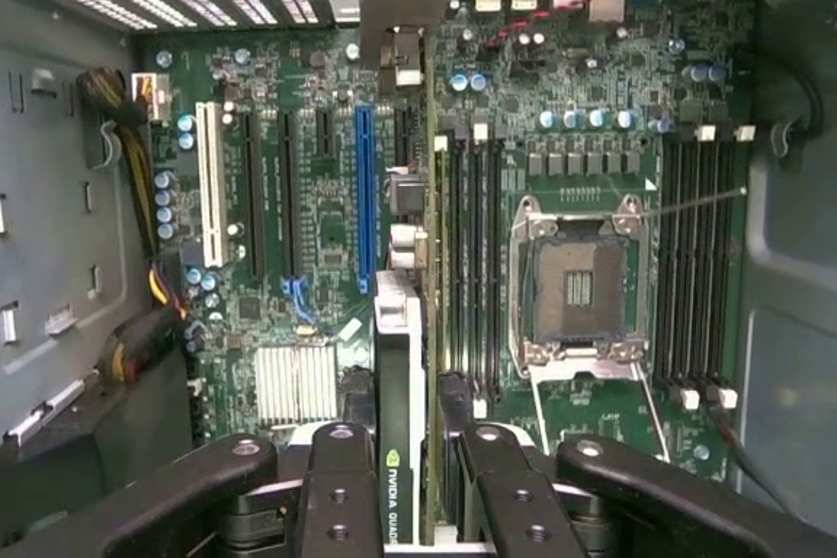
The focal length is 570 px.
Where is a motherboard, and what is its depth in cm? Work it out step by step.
Position in the image: (557, 169)
Endpoints: (155, 186), (742, 228)
Size in pixels = sqrt((742 - 155)**2 + (228 - 186)**2) = 589 px
True size ~ 31.9 cm
Distance from the camera = focal length * true size / size in pixels = 570 * 31.9 / 589 = 30.9 cm
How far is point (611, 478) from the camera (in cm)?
9.2
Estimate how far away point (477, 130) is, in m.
0.288
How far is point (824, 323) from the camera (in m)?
0.260
